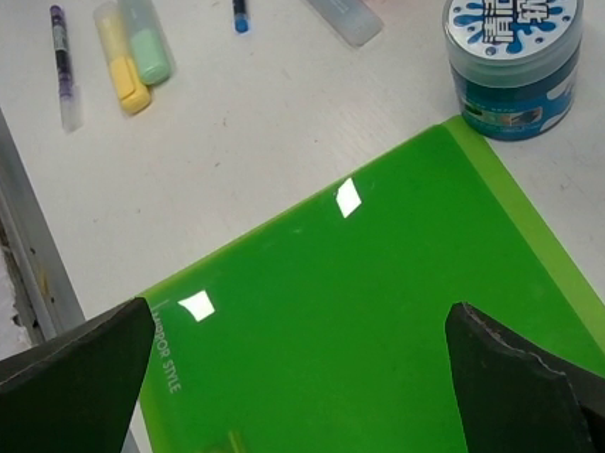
3D dist pixel (598, 75) to the glossy green plastic folder near (435, 232) (centimeters): 12.6
the glossy green plastic folder near (435, 232) distance to camera (centimeters): 30.6
depth reading for pixel (143, 163) (centimeters): 41.0
straight-line distance pixel (411, 64) to pixel (143, 163) (centimeters): 20.1
measured distance pixel (476, 431) to pixel (3, 121) (centimeters): 50.1
3D dist pixel (142, 166) to pixel (356, 316) (centimeters): 20.3
camera range to pixel (3, 121) (centimeters): 49.8
